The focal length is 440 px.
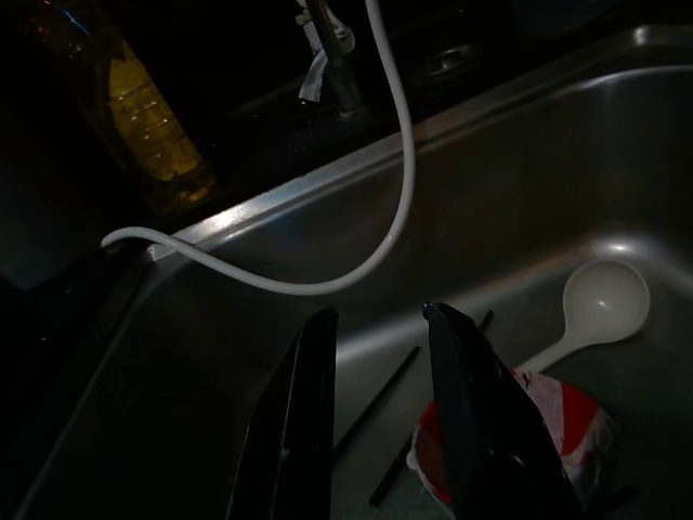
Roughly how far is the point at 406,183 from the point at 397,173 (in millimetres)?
18

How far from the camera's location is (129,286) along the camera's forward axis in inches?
15.89

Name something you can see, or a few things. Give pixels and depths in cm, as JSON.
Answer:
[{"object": "white ladle", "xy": [607, 304], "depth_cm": 37.5}]

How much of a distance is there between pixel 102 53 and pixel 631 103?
0.458 metres

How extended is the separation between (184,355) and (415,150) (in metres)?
0.284

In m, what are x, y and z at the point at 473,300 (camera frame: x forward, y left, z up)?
(0.464, -0.138, -0.049)

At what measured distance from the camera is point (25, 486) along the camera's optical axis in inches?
9.86

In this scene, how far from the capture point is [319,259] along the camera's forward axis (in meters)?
0.445

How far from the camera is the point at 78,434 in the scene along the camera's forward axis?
11.31 inches

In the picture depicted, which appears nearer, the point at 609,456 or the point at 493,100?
the point at 609,456

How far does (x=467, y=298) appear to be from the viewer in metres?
0.466

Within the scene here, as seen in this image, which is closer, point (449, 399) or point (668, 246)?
point (449, 399)

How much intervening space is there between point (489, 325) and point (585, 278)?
0.338ft

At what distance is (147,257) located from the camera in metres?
0.440

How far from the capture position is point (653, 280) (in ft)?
1.289

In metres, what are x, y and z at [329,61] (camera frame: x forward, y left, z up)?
(0.376, 0.012, 0.166)

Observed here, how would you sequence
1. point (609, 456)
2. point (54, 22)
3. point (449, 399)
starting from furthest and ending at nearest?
point (54, 22) → point (609, 456) → point (449, 399)

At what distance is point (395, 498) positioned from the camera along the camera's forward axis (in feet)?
1.191
